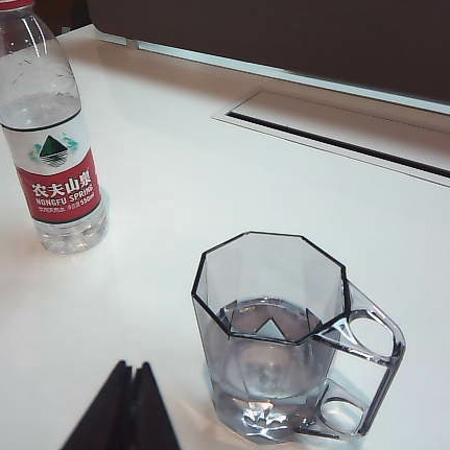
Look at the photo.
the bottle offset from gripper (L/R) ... 103 mm left
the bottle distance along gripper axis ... 269 mm
